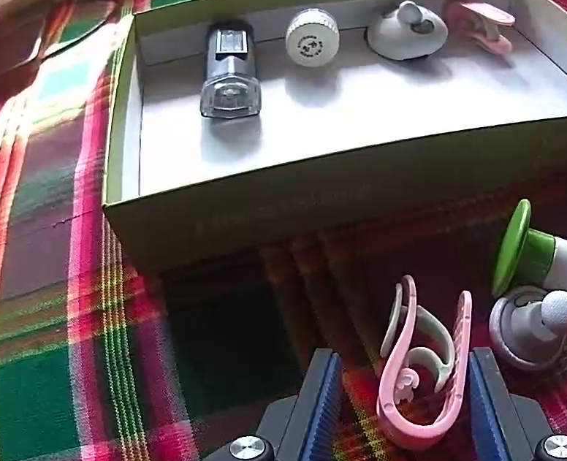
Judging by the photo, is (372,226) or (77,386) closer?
(77,386)

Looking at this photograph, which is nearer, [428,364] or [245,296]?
[428,364]

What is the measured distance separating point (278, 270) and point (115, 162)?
68mm

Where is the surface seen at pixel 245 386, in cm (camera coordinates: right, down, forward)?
(-1.3, 4.5, 12.9)

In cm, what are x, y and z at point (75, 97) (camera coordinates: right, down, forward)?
(-12.6, -7.6, 23.7)

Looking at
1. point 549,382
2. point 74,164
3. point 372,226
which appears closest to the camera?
point 549,382

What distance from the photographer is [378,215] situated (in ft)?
0.519

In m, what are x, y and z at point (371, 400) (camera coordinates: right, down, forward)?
(0.024, 0.049, 0.122)

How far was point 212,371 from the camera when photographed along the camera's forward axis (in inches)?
5.21

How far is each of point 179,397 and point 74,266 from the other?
0.070 metres

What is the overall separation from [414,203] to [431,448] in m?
0.086

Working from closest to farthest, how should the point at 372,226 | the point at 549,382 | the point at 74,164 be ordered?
the point at 549,382 → the point at 372,226 → the point at 74,164

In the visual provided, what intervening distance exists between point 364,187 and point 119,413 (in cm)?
10.7

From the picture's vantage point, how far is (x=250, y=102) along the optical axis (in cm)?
19.5

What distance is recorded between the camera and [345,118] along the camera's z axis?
0.650 feet

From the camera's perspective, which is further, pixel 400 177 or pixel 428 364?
pixel 400 177

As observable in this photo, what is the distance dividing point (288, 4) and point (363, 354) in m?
0.193

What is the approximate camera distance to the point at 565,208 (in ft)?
0.513

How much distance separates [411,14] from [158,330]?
0.198 m

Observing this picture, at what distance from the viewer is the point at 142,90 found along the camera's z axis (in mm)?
225

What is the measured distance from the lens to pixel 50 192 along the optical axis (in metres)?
0.188

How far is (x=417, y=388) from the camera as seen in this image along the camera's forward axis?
118mm

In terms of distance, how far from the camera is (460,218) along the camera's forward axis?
0.518 ft
